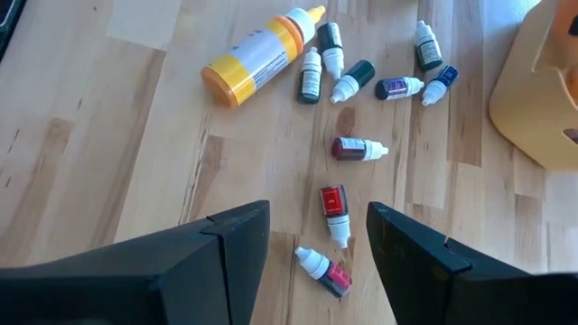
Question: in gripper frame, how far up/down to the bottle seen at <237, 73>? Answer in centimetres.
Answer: For the arm to point straight at the bottle seen at <237, 73>, its up/down shift in the gripper's frame is 4.3 cm up.

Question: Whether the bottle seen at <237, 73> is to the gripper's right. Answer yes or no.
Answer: No.

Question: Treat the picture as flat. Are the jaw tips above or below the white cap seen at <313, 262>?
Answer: The jaw tips appear above the white cap seen at <313, 262> in the picture.

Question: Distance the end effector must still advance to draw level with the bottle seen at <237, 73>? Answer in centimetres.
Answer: It's 11.6 cm.

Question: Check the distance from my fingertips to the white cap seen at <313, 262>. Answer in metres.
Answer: Around 0.119 m to the white cap seen at <313, 262>.

